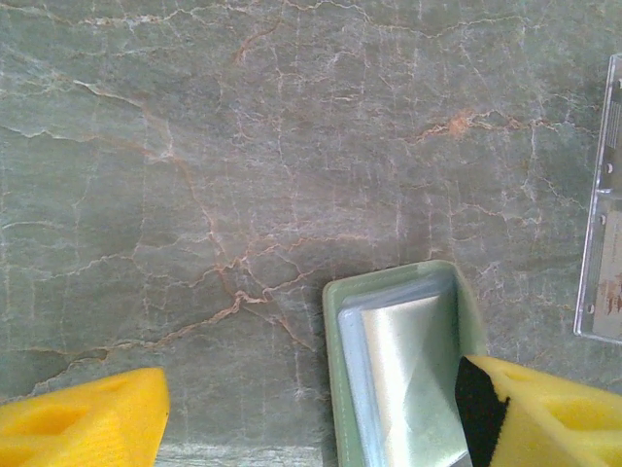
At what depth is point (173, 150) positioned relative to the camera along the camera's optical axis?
15.3 cm

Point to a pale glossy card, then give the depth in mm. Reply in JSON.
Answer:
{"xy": [403, 361], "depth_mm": 188}

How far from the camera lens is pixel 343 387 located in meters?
0.174

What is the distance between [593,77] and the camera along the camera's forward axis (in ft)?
0.853

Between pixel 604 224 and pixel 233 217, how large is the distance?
256 millimetres

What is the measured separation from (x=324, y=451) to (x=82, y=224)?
147mm

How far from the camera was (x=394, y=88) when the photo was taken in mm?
195

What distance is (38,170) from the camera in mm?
135

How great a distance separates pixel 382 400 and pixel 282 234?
94mm

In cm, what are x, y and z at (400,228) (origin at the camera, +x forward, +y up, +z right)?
(19.8, 0.3, 4.9)

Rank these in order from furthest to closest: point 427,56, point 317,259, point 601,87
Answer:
1. point 601,87
2. point 427,56
3. point 317,259

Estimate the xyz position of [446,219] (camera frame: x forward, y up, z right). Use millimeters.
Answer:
(210, 8, 77)

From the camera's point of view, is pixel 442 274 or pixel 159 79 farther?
pixel 442 274

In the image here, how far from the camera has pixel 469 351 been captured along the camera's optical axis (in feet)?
0.677

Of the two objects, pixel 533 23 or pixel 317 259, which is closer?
pixel 317 259

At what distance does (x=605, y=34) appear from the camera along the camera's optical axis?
0.869 feet

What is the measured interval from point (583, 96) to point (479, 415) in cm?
26.6

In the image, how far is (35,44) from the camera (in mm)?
135
